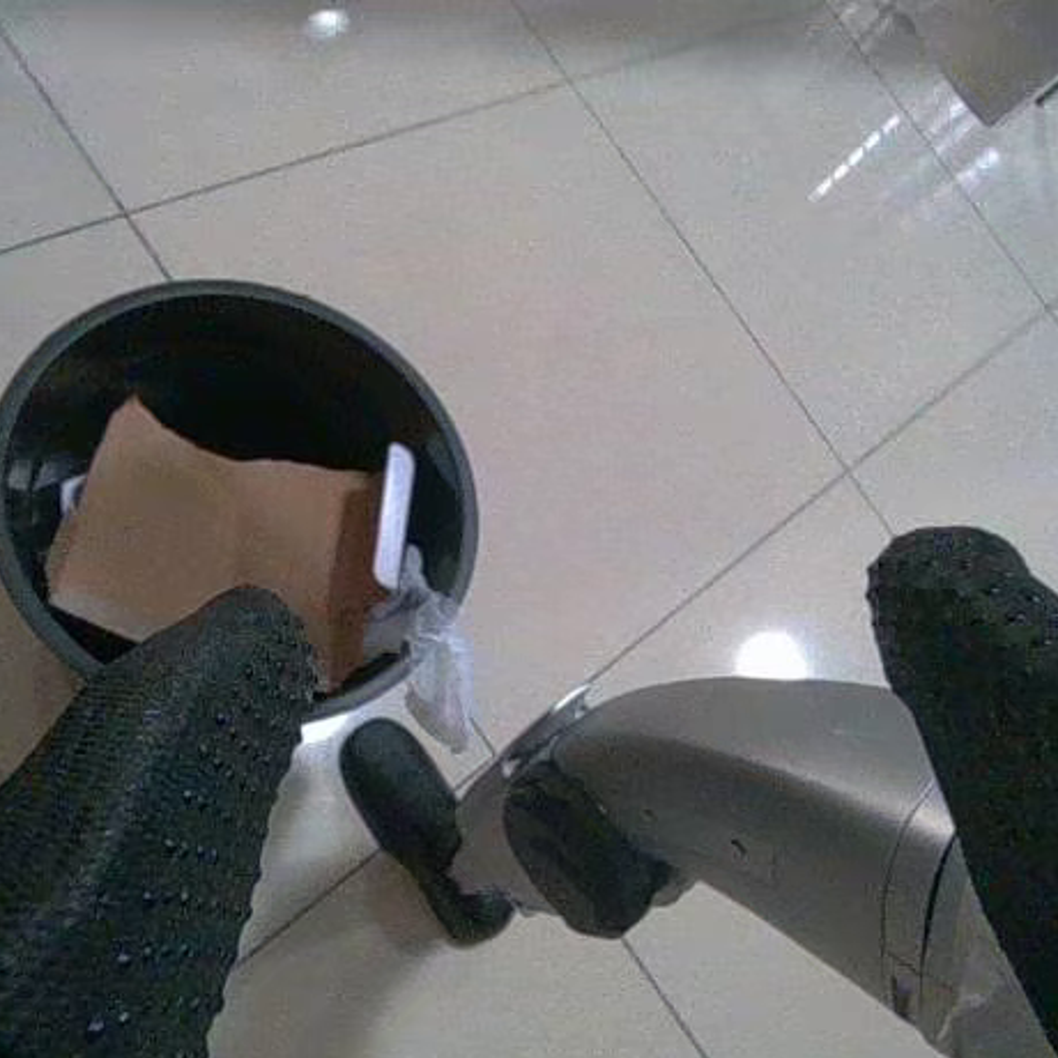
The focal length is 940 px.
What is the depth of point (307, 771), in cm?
67.2
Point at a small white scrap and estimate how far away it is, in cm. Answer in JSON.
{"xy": [394, 511], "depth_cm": 51.2}
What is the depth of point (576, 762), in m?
0.377
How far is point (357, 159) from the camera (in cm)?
83.5
